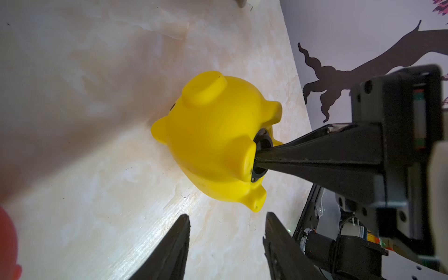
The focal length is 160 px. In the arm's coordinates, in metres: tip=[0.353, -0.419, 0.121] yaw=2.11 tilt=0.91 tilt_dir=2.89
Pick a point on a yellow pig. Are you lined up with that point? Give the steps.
Yellow pig: pixel (213, 136)
Spot straight below the gripper: (161, 192)
Offset right in the picture ≈ -0.001 m
Offset up in the picture ≈ 0.051 m
Picture right, in the arm's axes = (cos(yaw), sin(yaw)) = (cos(2.11), sin(2.11)) = (-0.513, 0.858)
Picture up, in the arm's axes = (-sin(yaw), cos(yaw)) = (-0.858, -0.513)
Move = offset right * picture right + offset up * picture up = -0.001 * (-0.513, 0.858) + 0.051 * (-0.858, -0.513) = (-0.043, -0.027) m
Target = tip + move = (0.353, -0.419) + (-0.043, -0.027) = (0.310, -0.446) m
Distance to move = sqrt((-0.043)^2 + (-0.027)^2) = 0.051 m
Lined up (within 0.02 m)? 0.051 >= 0.02, so no
